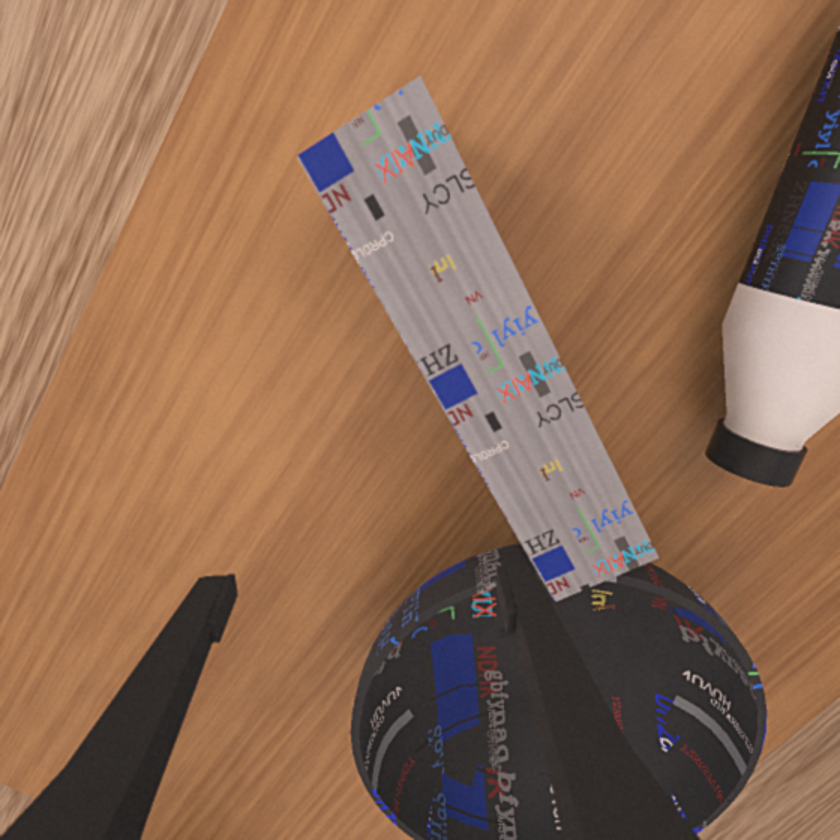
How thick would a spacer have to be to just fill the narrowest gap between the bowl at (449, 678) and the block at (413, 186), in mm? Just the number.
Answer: 9
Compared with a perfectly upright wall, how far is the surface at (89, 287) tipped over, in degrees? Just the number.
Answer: 86
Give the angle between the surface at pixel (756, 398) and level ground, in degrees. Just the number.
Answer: 55
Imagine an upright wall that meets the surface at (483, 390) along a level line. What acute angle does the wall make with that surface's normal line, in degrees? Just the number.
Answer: 0
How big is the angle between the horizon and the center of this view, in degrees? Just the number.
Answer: 69
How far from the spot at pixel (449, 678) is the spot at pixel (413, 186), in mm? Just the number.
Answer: 232
